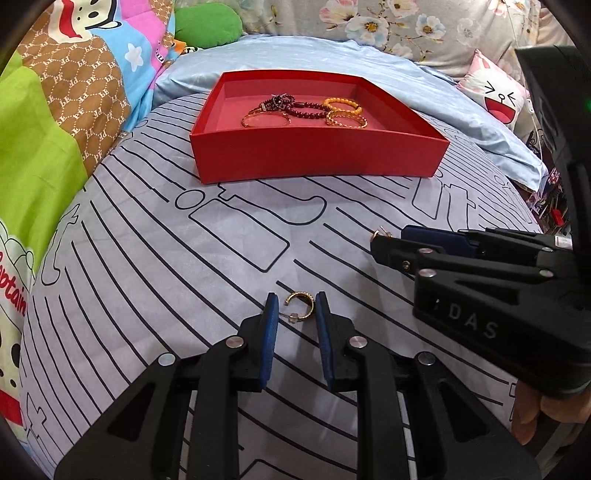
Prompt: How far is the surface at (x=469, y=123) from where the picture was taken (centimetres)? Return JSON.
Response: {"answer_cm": 37.5}

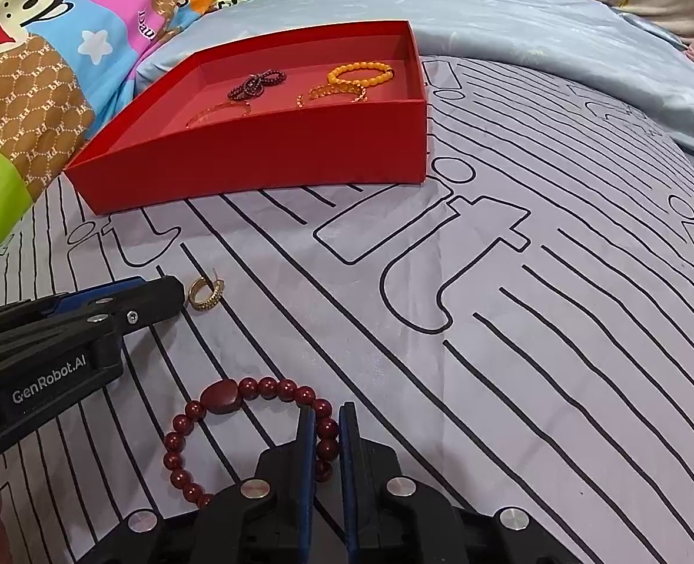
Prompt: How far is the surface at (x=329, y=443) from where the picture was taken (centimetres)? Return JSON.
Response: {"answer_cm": 11.6}

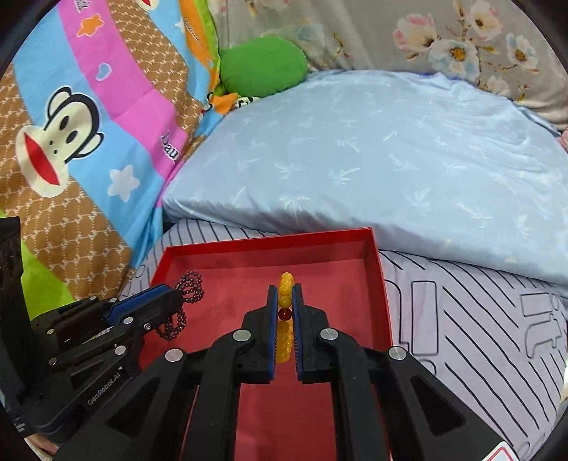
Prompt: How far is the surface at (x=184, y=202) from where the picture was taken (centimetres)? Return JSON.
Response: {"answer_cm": 33.7}

